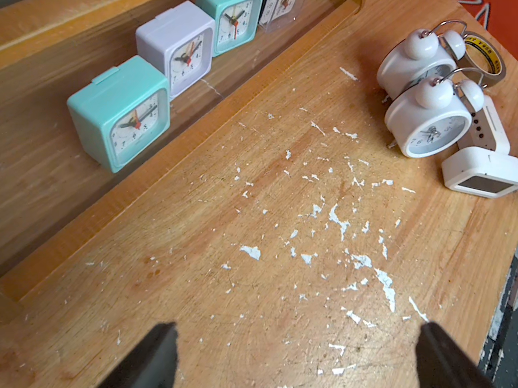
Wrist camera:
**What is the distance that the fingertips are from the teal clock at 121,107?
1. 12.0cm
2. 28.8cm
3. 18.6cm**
3. 18.6cm

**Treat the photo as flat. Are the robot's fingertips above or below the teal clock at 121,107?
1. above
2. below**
2. below

